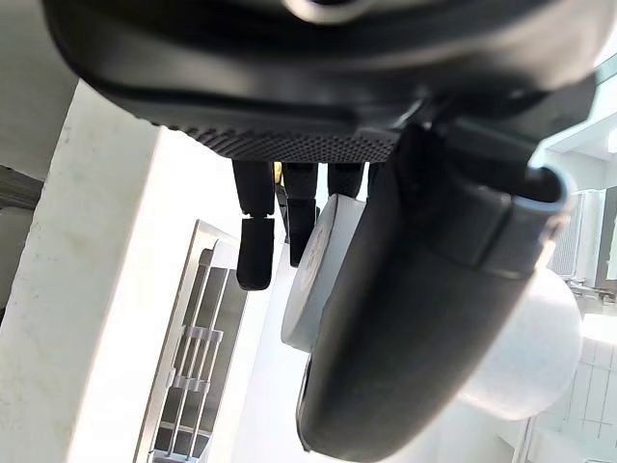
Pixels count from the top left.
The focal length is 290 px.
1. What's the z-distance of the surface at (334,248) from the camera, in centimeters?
Looks like 10.6 cm.
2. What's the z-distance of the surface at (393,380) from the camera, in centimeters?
Looks like 6.1 cm.
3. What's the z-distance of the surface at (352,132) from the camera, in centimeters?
Looks like 6.2 cm.
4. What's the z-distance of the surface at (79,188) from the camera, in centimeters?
Looks like 16.4 cm.
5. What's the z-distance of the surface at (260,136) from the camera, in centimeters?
Looks like 7.7 cm.
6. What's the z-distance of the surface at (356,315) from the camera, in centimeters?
Looks like 5.9 cm.
